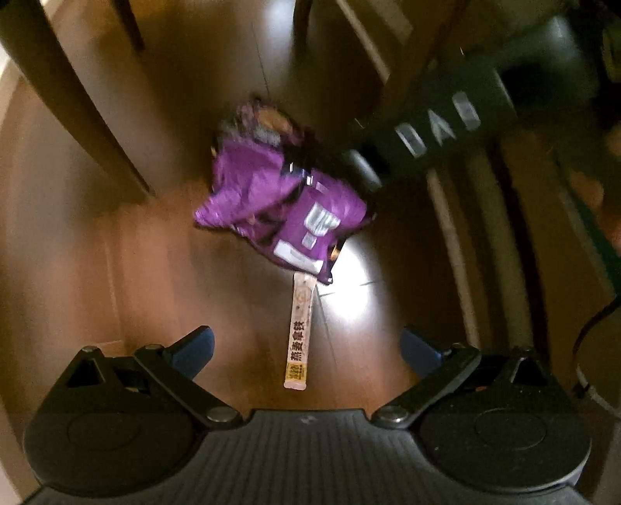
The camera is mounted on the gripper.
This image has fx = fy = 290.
Estimate how far from the lens the spot at pixel <381, 361> is. A rough figure will do.
Answer:
Around 0.37 metres
Camera-to-spot at pixel <188, 129> range? A rough figure will do.
Answer:
Around 0.36 metres
Looking at this photo, what's the depth of the spot at pixel <350, 67>? A rough figure will do.
Answer:
Around 0.42 metres
